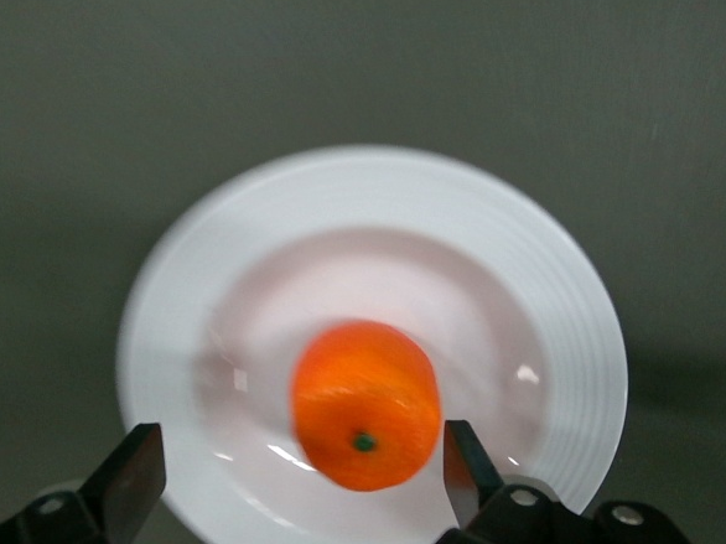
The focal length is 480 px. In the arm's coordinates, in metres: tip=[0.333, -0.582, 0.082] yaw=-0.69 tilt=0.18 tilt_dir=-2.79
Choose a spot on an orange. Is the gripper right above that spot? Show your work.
Orange: pixel (366, 403)
Spot straight below the gripper: (313, 422)
Gap right in the picture ~ 0.020 m
Gap up in the picture ~ 0.009 m
Picture right, in the arm's axes = (cos(yaw), sin(yaw)) = (cos(-0.69), sin(-0.69)) = (0.771, -0.637)
Picture up, in the arm's axes = (-sin(yaw), cos(yaw)) = (0.637, 0.771)
Move = gap right * picture right + gap up * picture up = 0.020 * (0.771, -0.637) + 0.009 * (0.637, 0.771) = (0.021, -0.006) m
Goal = tip + move = (0.333, -0.582) + (0.021, -0.006) = (0.354, -0.588) m
Length of the move = sqrt(0.021**2 + (-0.006)**2) = 0.022 m
Lined up (within 0.02 m)? 0.022 >= 0.02, so no
